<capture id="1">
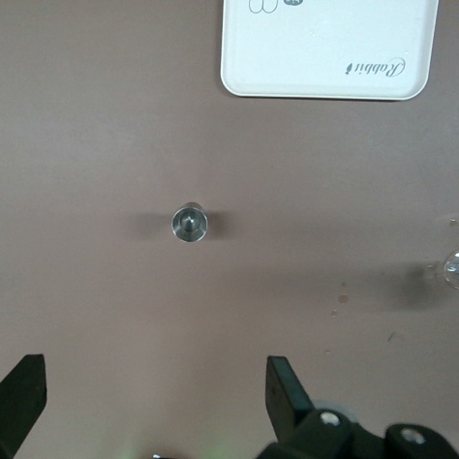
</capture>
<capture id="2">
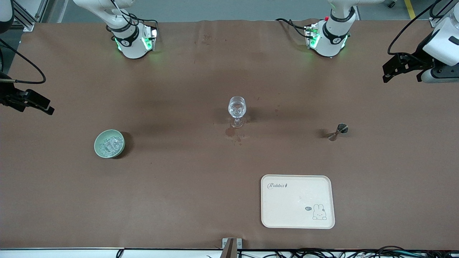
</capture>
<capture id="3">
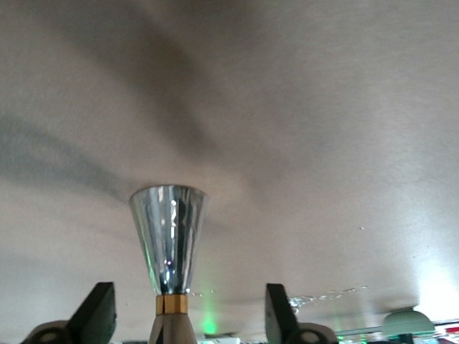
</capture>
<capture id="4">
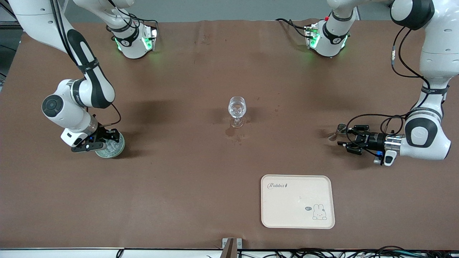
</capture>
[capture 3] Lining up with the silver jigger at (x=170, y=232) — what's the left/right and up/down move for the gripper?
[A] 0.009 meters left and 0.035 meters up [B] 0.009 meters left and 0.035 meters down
A
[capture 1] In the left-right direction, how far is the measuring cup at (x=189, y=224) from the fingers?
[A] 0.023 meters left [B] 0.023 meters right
B
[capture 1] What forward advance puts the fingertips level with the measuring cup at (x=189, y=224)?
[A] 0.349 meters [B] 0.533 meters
A
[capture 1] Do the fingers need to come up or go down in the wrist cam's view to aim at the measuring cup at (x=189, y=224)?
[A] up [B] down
A
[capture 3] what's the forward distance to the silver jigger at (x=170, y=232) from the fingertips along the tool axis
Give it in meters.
0.007 meters
